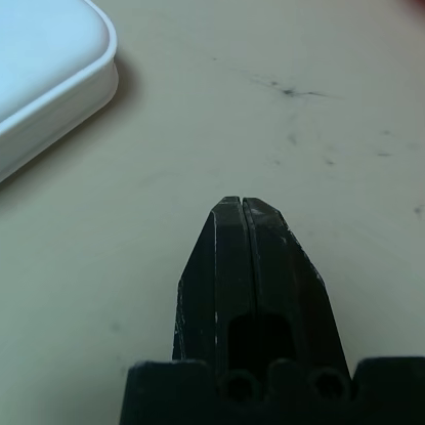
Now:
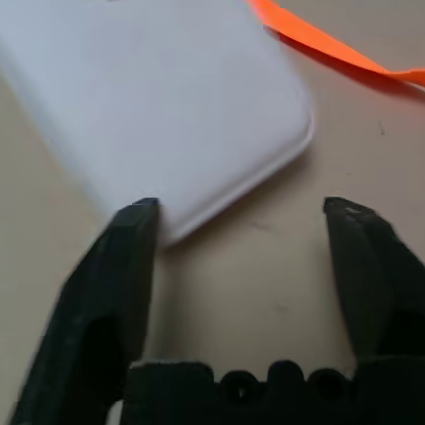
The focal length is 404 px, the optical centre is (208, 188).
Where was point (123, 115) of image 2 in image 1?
out of view
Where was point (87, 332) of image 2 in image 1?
on the gripper
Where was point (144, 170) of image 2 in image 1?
out of view
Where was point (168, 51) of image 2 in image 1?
out of view
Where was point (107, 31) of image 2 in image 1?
out of view
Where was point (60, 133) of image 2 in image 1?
out of view
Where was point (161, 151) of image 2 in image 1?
out of view
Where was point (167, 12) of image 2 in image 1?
out of view
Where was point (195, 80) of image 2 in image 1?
out of view
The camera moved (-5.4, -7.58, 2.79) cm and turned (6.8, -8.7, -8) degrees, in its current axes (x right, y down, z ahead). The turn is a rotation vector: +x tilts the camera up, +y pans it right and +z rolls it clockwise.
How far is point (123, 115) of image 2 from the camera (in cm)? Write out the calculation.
Match in image 1: out of view, so can't triangulate
Estimated depth ≈ 12.7 cm
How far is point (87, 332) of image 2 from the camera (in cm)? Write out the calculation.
Match in image 1: it moves with the camera, so can't triangulate
Estimated depth ≈ 6.9 cm
